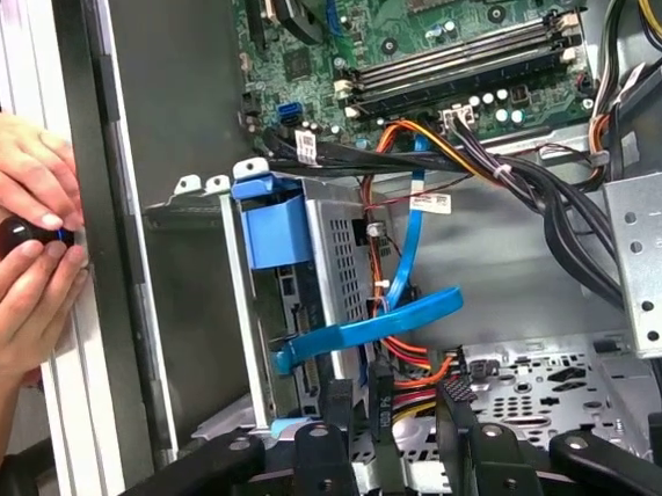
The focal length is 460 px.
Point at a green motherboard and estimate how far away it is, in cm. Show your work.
Location: (371, 33)
Opposite edges: (239, 44), (581, 44)
Apparent span = 581 - 239 = 342 px
True span ≈ 24.9 cm
Depth = focal length × true span / apparent span = 460 × 24.9 / 342 = 33.5 cm
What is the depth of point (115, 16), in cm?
22.0
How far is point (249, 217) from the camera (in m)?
0.203
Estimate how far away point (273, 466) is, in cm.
11.4
